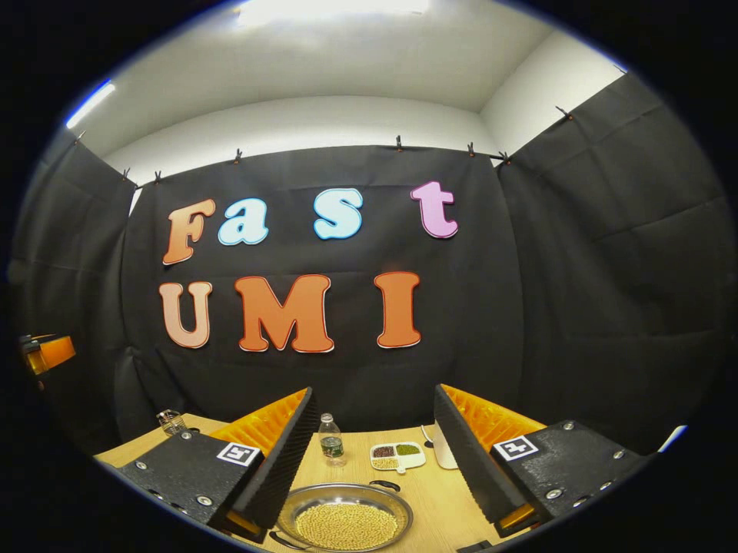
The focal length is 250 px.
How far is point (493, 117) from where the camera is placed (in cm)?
159.4

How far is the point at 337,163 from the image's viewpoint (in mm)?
964

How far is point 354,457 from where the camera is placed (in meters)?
0.518

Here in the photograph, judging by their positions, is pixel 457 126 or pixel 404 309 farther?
pixel 457 126

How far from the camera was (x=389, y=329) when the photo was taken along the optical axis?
0.807 meters

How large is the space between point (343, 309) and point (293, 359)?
0.264m

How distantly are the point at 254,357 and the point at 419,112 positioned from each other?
2332 millimetres

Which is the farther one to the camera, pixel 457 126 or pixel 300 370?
pixel 457 126

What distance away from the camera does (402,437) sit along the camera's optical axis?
2.032ft

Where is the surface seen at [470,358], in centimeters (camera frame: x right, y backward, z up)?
(37.7, -80.9, -34.1)

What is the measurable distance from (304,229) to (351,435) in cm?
83.7

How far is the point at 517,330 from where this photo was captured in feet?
2.754

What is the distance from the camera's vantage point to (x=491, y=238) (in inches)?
36.12

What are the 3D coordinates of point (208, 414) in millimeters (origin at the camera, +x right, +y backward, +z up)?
(-657, -688, -631)

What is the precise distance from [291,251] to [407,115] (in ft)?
5.829

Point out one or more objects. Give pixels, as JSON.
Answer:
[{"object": "bean-filled pot", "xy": [346, 518]}, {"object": "wooden table", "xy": [438, 499]}]

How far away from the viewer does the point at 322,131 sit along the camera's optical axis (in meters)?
1.528

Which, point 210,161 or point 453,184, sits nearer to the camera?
point 453,184
